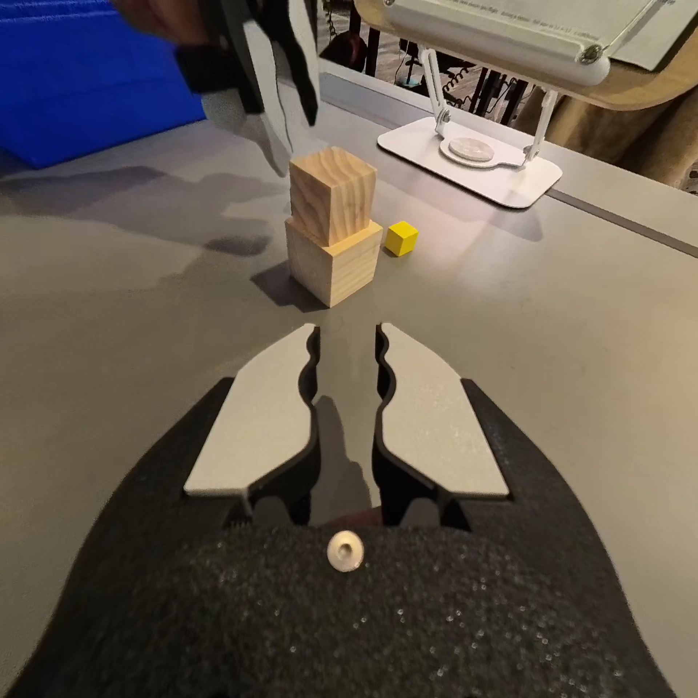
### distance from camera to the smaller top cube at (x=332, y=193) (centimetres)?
16.6 cm

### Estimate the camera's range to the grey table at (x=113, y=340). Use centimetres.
19.6 cm

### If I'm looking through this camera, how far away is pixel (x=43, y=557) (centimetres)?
13.1 cm

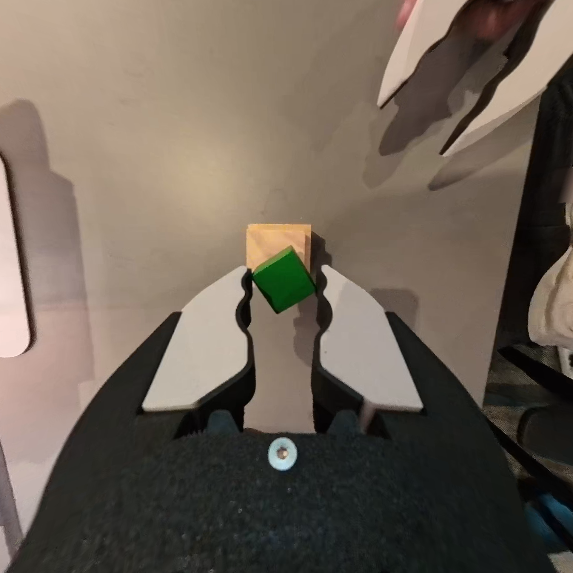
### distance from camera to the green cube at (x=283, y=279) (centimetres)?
12.1 cm

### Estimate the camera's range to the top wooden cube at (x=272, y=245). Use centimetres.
15.8 cm

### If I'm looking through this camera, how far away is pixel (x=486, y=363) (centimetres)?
26.3 cm

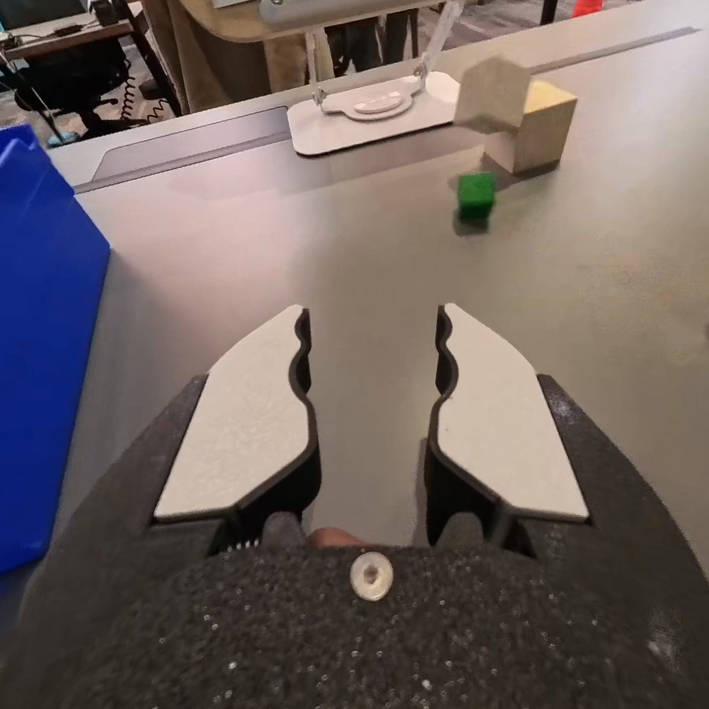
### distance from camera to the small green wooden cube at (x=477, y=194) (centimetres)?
25.8 cm

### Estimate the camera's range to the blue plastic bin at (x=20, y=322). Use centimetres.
20.1 cm

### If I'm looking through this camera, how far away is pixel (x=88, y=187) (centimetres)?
42.6 cm

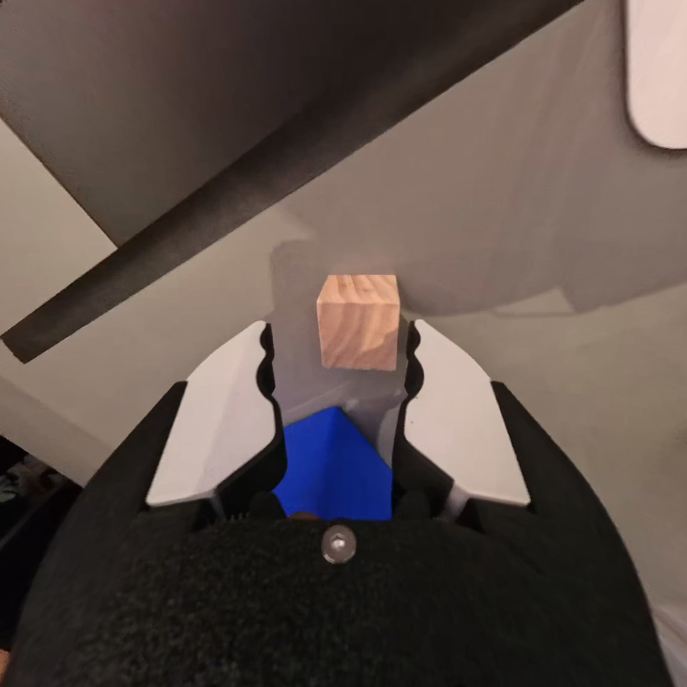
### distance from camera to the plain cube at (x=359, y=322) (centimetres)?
13.8 cm

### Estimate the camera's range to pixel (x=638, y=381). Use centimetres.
18.4 cm

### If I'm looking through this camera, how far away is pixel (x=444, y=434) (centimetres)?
7.3 cm

